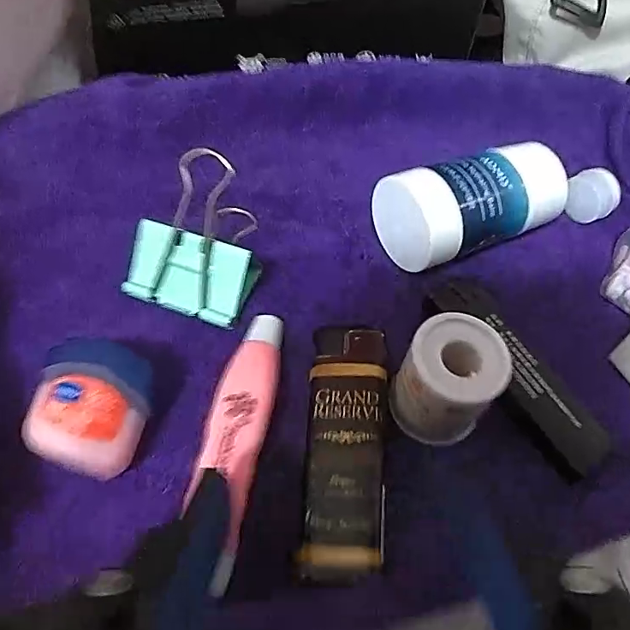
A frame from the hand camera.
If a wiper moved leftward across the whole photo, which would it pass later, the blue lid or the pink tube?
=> The blue lid
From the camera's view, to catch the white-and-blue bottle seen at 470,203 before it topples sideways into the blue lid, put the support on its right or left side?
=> Left
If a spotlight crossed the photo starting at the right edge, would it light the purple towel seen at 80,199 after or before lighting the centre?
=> After
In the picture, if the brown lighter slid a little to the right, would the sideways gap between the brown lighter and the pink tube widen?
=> Yes
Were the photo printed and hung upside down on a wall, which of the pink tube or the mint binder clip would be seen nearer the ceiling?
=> The pink tube
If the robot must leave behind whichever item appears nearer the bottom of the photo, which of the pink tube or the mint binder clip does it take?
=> The mint binder clip
